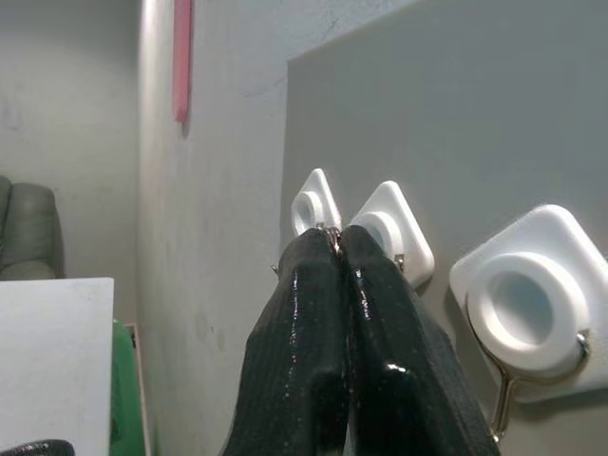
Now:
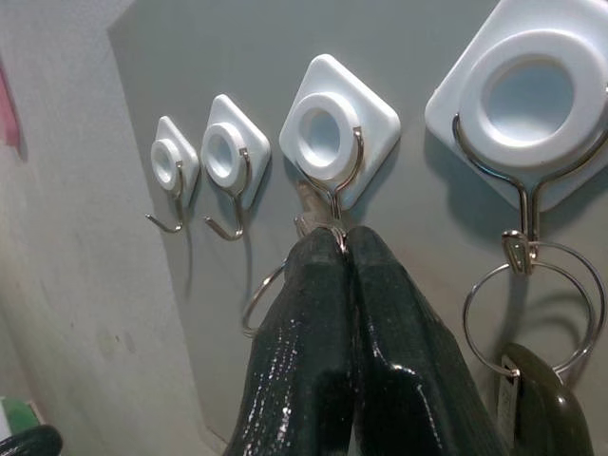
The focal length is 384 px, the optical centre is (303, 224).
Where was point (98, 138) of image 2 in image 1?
[249, 150]
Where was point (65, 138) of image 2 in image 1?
[221, 135]
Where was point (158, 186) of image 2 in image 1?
[290, 228]
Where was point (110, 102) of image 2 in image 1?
[270, 124]
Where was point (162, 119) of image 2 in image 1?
[316, 171]
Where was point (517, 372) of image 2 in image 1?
out of view
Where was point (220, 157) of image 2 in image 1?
hidden
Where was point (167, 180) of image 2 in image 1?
[302, 233]
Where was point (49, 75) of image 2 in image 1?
[225, 76]
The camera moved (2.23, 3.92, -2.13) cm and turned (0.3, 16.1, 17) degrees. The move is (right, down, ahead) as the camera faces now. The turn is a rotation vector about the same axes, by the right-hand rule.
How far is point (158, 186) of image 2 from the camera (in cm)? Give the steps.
In image 1: (290, 228)
Lens distortion: small
Corrected for the turn = (290, 228) rotated by (-0.3, -16.1, -17) degrees = (182, 251)
Shift in y = 251 − 186 = 65 px
Pixels from centre = 251 − 224 = 27 px
Depth = (focal length × move down − pixels from centre × move ahead) / shift = (384 × 3.92 − 27 × (-2.13)) / 65 = (1505.28 − (-57.51)) / 65 = 1562.79 / 65 = 24.0 cm
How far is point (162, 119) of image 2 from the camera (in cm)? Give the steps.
In image 1: (316, 171)
Lens distortion: small
Corrected for the turn = (316, 171) rotated by (-0.3, -16.1, -17) degrees = (191, 186)
Shift in y = 186 − 119 = 67 px
Pixels from centre = 186 − 224 = -38 px
Depth = (focal length × move down − pixels from centre × move ahead) / shift = (384 × 3.92 − (-38) × (-2.13)) / 67 = (1505.28 − 80.94) / 67 = 1424.34 / 67 = 21.3 cm
